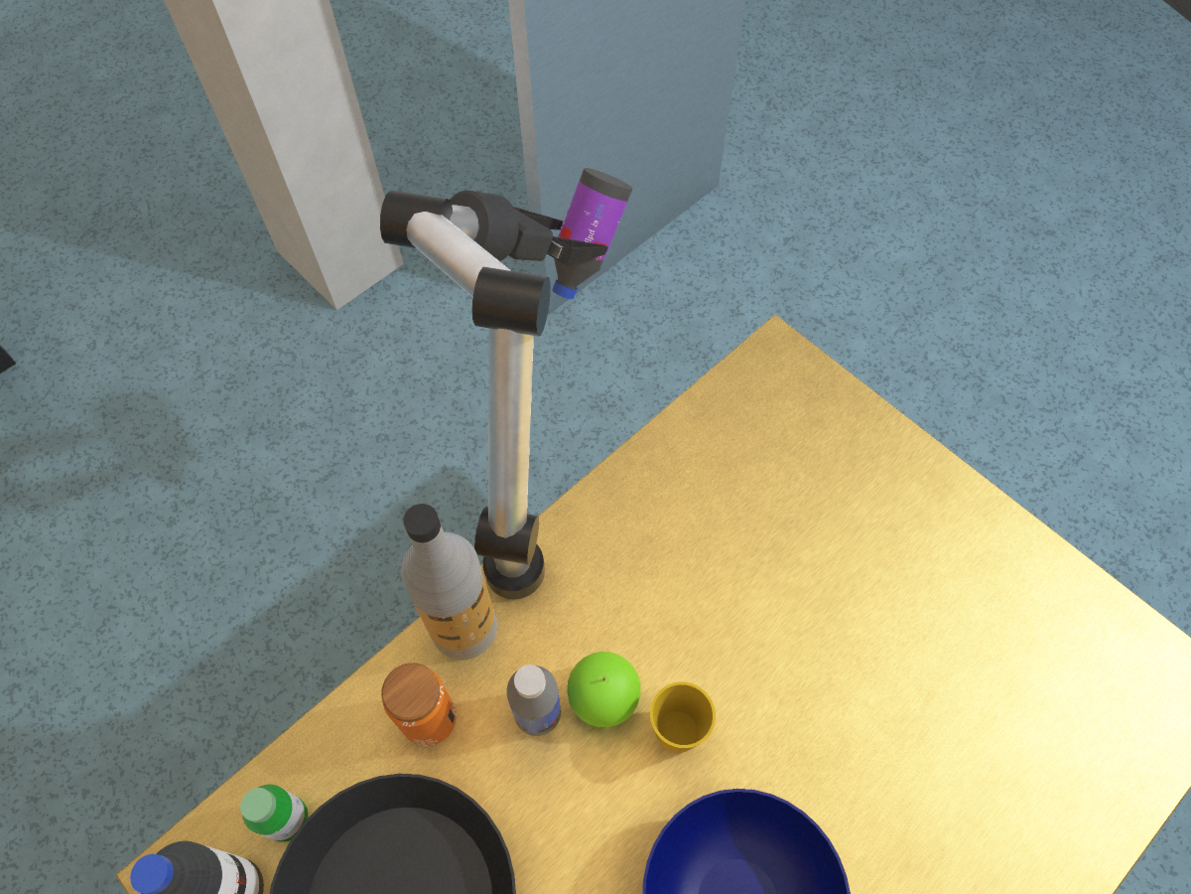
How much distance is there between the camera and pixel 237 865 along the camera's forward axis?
920 mm

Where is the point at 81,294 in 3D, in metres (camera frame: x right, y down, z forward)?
(-1.111, -0.330, 2.087)

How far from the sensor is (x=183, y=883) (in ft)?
2.697

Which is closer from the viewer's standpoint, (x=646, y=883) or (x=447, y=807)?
(x=646, y=883)

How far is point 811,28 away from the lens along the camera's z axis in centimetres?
247.9

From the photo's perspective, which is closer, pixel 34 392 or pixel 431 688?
pixel 431 688

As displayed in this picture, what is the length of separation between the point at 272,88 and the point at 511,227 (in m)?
0.780

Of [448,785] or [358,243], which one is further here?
[358,243]

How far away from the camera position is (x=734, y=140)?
2292mm

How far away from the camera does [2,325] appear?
204.9 cm

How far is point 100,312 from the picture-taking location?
6.771 ft

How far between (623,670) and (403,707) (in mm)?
229

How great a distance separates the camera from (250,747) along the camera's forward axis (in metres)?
1.629

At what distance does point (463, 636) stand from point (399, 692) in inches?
3.81

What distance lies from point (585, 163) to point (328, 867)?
49.56 inches

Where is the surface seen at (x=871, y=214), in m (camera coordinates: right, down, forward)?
(0.625, -0.526, 2.181)

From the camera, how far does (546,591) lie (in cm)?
112.5

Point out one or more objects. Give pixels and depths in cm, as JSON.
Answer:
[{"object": "cup", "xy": [682, 716], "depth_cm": 105.1}, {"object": "bottle", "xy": [534, 699], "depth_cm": 95.2}]
